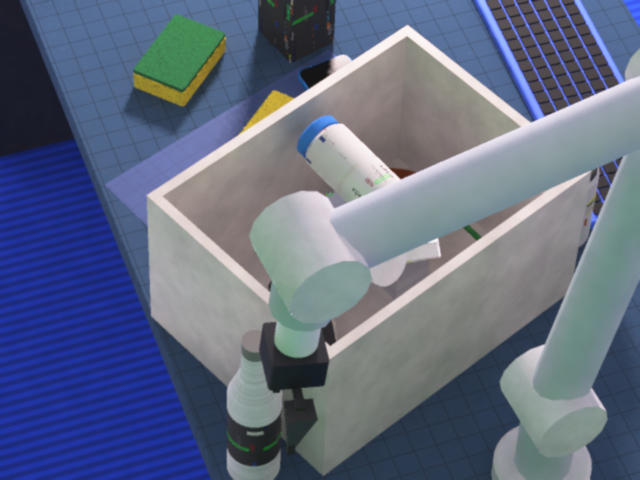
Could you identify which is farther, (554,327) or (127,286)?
(127,286)

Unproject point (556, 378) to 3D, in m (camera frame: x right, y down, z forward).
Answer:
(0.249, 0.146, 2.677)

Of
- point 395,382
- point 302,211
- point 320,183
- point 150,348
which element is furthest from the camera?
point 150,348

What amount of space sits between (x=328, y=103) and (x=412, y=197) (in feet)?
2.050

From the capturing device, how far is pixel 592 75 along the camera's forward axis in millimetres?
3231

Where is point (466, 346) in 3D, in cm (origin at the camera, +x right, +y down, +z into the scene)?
(16.8, 12.2, 291.3)

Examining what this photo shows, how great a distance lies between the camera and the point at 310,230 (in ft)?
7.619

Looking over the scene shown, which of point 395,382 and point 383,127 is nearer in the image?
point 395,382

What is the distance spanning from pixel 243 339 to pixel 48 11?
78.3cm

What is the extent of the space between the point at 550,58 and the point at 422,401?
0.558 metres

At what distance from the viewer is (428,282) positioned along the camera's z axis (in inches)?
108.34

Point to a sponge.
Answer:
[179,60]

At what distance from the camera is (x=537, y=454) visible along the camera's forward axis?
2773mm

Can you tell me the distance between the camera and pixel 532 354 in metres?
2.731

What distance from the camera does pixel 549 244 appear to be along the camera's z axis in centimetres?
290.2

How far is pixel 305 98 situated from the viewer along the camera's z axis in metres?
2.916

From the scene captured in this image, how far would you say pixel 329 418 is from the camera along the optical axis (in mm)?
2772

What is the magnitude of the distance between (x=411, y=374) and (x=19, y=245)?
123.6 centimetres
